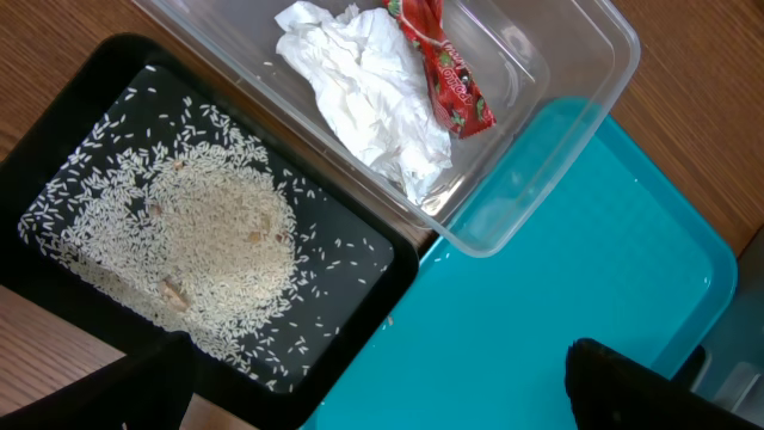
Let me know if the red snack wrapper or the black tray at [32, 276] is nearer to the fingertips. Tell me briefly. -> It would be the red snack wrapper.
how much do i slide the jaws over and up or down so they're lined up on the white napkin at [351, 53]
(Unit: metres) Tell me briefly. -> The offset is 0.024 meters left and 0.054 meters up.
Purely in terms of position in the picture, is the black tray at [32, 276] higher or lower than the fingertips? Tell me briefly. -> The black tray at [32, 276] is higher in the picture.
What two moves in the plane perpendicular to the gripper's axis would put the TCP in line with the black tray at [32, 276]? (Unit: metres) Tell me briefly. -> Move 0.260 meters left and 0.093 meters down.
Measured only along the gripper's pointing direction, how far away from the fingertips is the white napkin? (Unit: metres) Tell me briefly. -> 0.239 meters ahead.
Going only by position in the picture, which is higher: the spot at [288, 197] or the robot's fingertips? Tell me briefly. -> The spot at [288, 197] is higher in the picture.
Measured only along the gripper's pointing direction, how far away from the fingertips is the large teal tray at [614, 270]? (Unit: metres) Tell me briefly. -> That'd be 0.258 meters.
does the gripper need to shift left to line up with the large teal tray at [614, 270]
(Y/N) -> N
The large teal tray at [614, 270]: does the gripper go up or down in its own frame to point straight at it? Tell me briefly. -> It's down in the gripper's frame.
